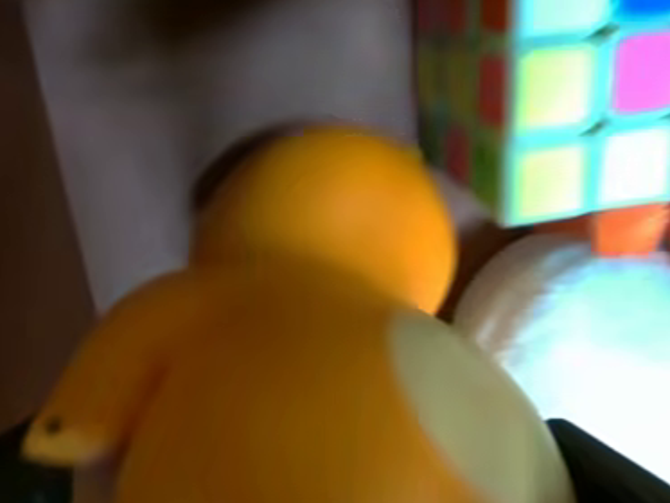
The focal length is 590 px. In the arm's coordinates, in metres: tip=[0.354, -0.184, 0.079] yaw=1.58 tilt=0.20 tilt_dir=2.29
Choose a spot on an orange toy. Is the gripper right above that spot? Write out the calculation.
Orange toy: pixel (317, 428)
Going straight down, the gripper lands at: (261, 250)
Error right in the picture ~ -0.002 m
Error up in the picture ~ 0.021 m, after correcting for the viewing angle (in raw pixels, the point is below the landing spot)
Picture right, in the arm's axes = (cos(yaw), sin(yaw)) = (cos(1.58), sin(1.58)) = (-0.009, 1.000)
Picture up, in the arm's axes = (-sin(yaw), cos(yaw)) = (-1.000, -0.009)
Move = error right * picture right + error up * picture up = -0.002 * (-0.009, 1.000) + 0.021 * (-1.000, -0.009) = (-0.021, -0.002) m
Target = tip + move = (0.354, -0.184) + (-0.021, -0.002) = (0.333, -0.186) m
Distance to move = sqrt((-0.021)**2 + (-0.002)**2) = 0.021 m
Lined up (within 0.02 m)? 0.021 >= 0.02, so no
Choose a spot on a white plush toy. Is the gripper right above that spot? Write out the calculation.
White plush toy: pixel (620, 338)
Going straight down, the gripper lands at: (261, 250)
Error right in the picture ~ 0.077 m
Error up in the picture ~ -0.003 m
Picture right, in the arm's axes = (cos(yaw), sin(yaw)) = (cos(1.58), sin(1.58)) = (-0.009, 1.000)
Picture up, in the arm's axes = (-sin(yaw), cos(yaw)) = (-1.000, -0.009)
Move = error right * picture right + error up * picture up = 0.077 * (-0.009, 1.000) + (-0.003) * (-1.000, -0.009) = (0.002, 0.077) m
Target = tip + move = (0.354, -0.184) + (0.002, 0.077) = (0.356, -0.107) m
Distance to move = sqrt(0.002**2 + 0.077**2) = 0.077 m
Lined up (within 0.02 m)? 0.077 >= 0.02, so no
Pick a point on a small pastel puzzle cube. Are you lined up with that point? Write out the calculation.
Small pastel puzzle cube: pixel (597, 26)
Going straight down, the gripper lands at: (261, 250)
Error right in the picture ~ 0.063 m
Error up in the picture ~ 0.064 m
Picture right, in the arm's axes = (cos(yaw), sin(yaw)) = (cos(1.58), sin(1.58)) = (-0.009, 1.000)
Picture up, in the arm's axes = (-sin(yaw), cos(yaw)) = (-1.000, -0.009)
Move = error right * picture right + error up * picture up = 0.063 * (-0.009, 1.000) + 0.064 * (-1.000, -0.009) = (-0.065, 0.062) m
Target = tip + move = (0.354, -0.184) + (-0.065, 0.062) = (0.289, -0.122) m
Distance to move = sqrt((-0.065)**2 + 0.062**2) = 0.090 m
Lined up (within 0.02 m)? 0.090 >= 0.02, so no
